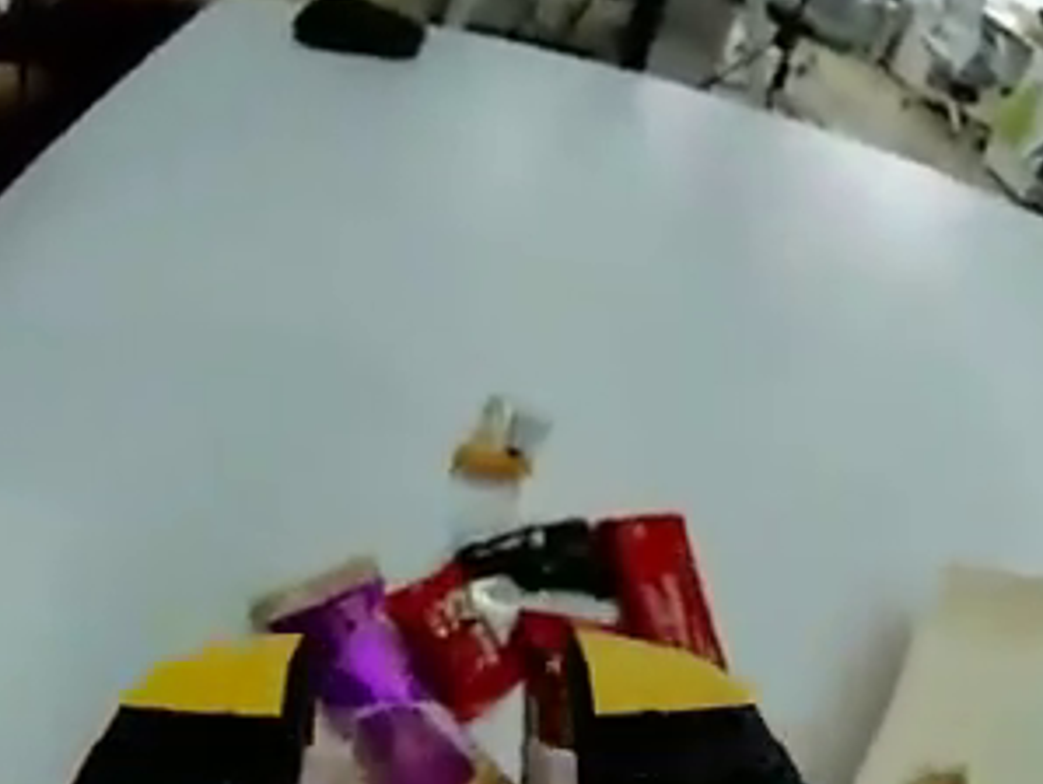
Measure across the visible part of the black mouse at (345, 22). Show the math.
Real span ≈ 9.7 cm
Endpoints: (295, 16), (424, 32)
Span in the image = √((424 - 295)² + (32 - 16)²) = 130 px
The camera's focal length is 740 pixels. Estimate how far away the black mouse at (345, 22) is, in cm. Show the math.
Distance from the camera = focal length × real span / span in the image = 740 × 9.7 / 130 = 55.2 cm
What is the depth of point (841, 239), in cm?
45.1
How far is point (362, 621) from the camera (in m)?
0.19
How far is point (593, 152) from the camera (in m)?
0.47
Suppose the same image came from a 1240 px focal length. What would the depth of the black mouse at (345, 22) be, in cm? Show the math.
Distance from the camera = focal length × real span / span in the image = 1240 × 9.7 / 130 = 92.5 cm
